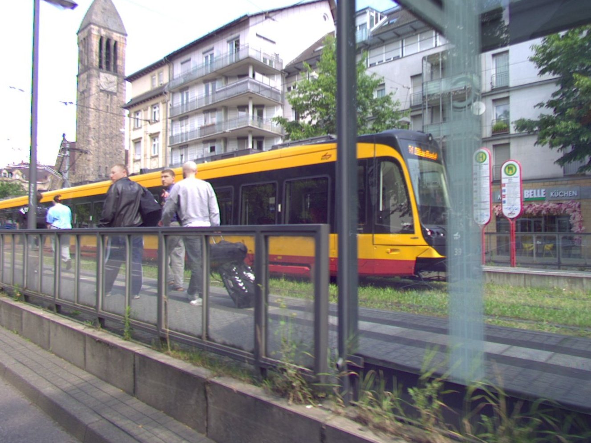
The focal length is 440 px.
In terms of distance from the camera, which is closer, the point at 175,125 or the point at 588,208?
the point at 588,208

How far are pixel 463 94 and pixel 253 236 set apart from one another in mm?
1424

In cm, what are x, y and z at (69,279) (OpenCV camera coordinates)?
(-427, 106, 864)

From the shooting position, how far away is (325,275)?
9950 mm

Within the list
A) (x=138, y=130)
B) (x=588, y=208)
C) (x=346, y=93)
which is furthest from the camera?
(x=138, y=130)

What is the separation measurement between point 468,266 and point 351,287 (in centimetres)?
271

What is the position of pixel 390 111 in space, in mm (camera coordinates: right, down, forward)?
(485, -545, 2230)

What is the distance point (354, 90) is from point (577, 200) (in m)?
25.7

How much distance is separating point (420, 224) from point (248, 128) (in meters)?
29.0

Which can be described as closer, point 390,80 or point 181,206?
point 390,80

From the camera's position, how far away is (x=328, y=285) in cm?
998

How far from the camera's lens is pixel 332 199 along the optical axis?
2346mm

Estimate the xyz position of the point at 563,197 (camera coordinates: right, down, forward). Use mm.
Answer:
(14716, -1268, 23703)

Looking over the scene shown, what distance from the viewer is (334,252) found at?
383 inches

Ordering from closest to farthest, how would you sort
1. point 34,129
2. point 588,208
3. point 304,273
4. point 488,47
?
point 488,47 < point 34,129 < point 304,273 < point 588,208

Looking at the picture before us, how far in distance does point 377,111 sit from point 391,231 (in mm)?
6889

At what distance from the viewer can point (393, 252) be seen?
883cm

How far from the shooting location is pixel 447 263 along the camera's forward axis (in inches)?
380

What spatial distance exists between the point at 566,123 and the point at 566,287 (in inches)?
431

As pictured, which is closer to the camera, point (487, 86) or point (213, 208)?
point (487, 86)

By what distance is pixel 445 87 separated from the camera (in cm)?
200

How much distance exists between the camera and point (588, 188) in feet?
75.1

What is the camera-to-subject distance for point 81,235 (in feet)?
15.6
